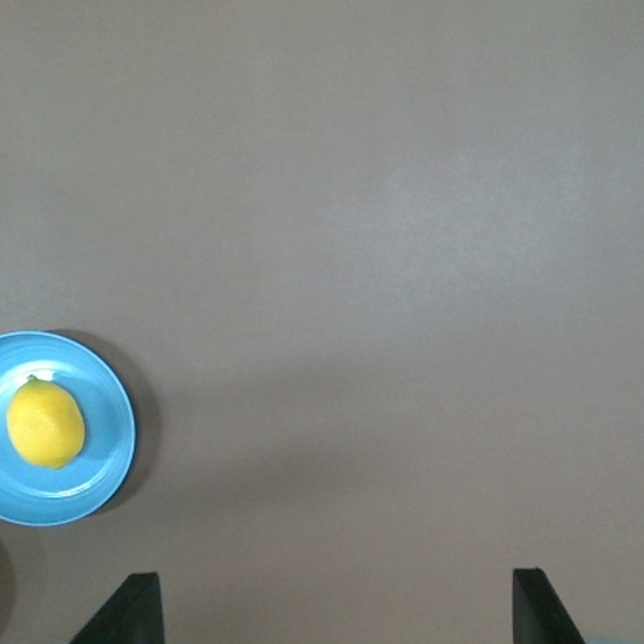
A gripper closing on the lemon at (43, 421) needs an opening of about 79 mm.
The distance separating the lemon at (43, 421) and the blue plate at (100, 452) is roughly 72 mm.
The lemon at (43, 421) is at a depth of 550 mm.
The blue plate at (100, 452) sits 605 mm from the camera.
